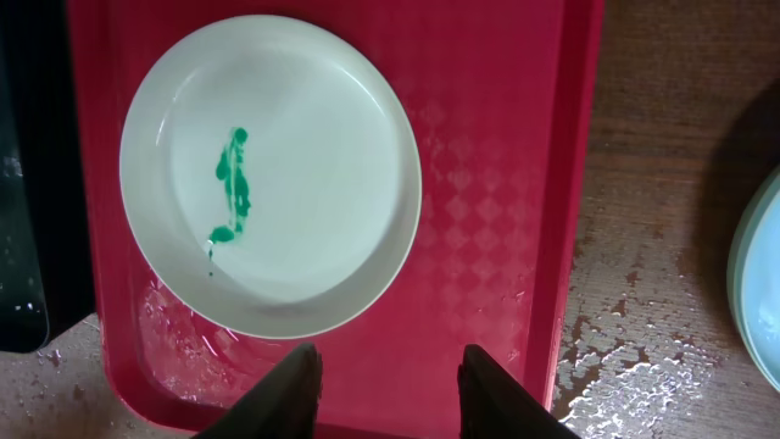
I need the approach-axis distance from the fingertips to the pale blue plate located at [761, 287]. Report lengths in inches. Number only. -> 4.1
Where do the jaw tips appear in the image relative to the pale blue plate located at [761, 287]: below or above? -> below
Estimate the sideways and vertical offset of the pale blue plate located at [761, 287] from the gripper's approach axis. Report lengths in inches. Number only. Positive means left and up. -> -7.8, -1.9
